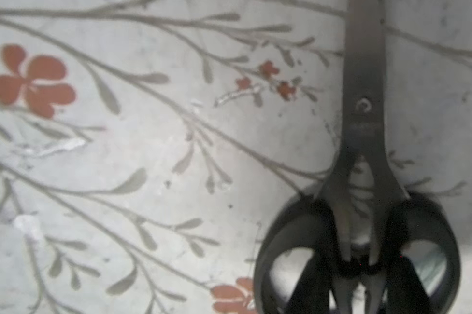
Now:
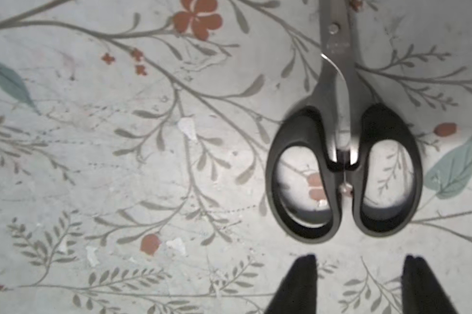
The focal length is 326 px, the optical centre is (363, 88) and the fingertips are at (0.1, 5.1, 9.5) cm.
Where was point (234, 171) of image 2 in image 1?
[105, 280]
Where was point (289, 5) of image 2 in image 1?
[183, 82]
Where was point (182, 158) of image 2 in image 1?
[25, 263]
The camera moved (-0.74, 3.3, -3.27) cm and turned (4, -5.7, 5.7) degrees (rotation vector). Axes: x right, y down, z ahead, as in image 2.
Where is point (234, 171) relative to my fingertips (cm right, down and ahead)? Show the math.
In image 1: (105, 280)
Lens distortion: small
With the camera's turn undone = (105, 280) rotated by (-4, 5.7, -5.7) degrees = (164, 320)
Disparity in y = 320 - 171 = 149 px
Pixels from centre = 320 - 88 = 232 px
Depth = (focal length * move down - pixels from centre * move ahead) / disparity = (326 * 3.3 - 232 * (-3.27)) / 149 = (1075.8 - (-758.64)) / 149 = 1834.44 / 149 = 12.3 cm
Right of the camera ≈ -4.9 cm
Down from the camera ≈ 2.9 cm
Offset = (right, down, depth) - fingertips = (-4.9, 2.9, 12.3) - (0.1, 5.1, 9.5) = (-5.0, -2.2, 2.8) cm
Between the fingers? no
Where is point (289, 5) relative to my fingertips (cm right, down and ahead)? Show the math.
In image 1: (183, 82)
Lens distortion: small
With the camera's turn undone = (183, 82) rotated by (-4, 5.7, -5.7) degrees = (224, 120)
Disparity in y = 120 - 5 = 115 px
Pixels from centre = 120 - 88 = 32 px
Depth = (focal length * move down - pixels from centre * move ahead) / disparity = (326 * 3.3 - 32 * (-3.27)) / 115 = (1075.8 - (-104.64)) / 115 = 1180.44 / 115 = 10.3 cm
Right of the camera = (x - centre x) * depth / focal length = (289 - 363) * 10.3 / 326 = -2.3 cm
Down from the camera = (y - centre y) * depth / focal length = (5 - 88) * 10.3 / 326 = -2.6 cm
Offset = (right, down, depth) - fingertips = (-2.3, -2.6, 10.3) - (0.1, 5.1, 9.5) = (-2.4, -7.7, 0.8) cm
Between the fingers? no
